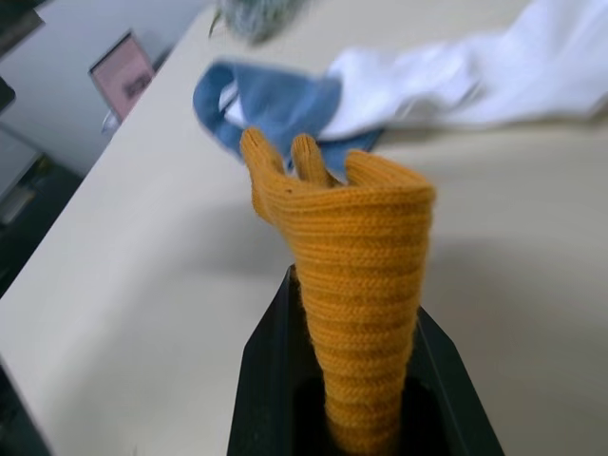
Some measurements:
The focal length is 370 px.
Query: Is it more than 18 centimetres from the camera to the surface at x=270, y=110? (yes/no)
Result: Yes
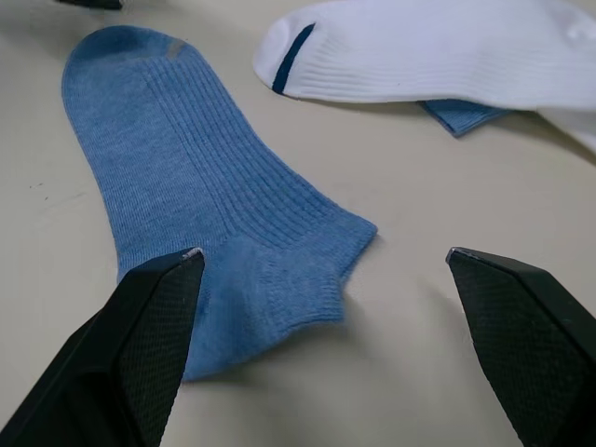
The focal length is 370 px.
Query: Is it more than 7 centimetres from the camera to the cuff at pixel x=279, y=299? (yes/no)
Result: Yes
